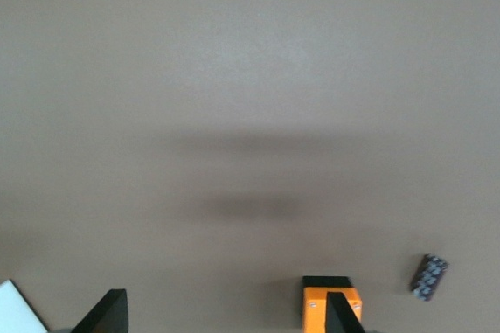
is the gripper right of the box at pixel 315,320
no
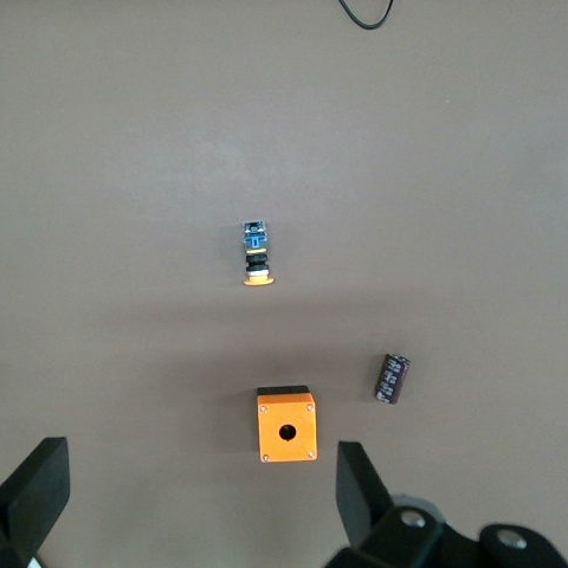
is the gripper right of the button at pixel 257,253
no
